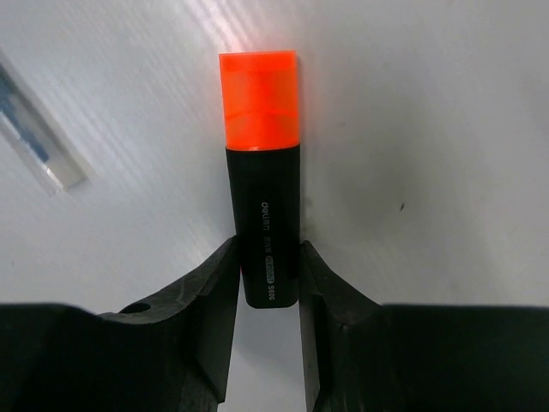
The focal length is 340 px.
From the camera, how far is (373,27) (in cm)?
11.6

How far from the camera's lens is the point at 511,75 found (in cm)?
12.1

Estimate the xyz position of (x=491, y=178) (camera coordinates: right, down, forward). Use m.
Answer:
(0.085, -0.010, 0.136)

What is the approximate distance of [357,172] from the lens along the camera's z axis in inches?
5.33

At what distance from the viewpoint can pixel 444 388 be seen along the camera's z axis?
2.9 centimetres

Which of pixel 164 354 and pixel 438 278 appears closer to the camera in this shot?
pixel 164 354

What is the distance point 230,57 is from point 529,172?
0.124m

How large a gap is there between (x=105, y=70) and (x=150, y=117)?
22mm

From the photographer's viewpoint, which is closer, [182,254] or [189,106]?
[189,106]

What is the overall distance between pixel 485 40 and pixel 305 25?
0.064 m

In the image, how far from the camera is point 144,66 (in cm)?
12.1

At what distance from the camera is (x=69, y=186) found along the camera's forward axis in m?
0.139

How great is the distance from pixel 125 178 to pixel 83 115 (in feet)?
0.093

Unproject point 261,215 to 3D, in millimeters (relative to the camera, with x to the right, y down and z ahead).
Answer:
(-8, 4, 125)

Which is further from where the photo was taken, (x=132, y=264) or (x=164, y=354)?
(x=132, y=264)

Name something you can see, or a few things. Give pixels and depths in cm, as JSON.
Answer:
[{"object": "orange-capped black plastic marker", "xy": [264, 215], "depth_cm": 12.5}]

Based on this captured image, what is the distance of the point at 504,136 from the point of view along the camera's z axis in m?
0.129

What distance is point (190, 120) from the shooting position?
12.8 centimetres
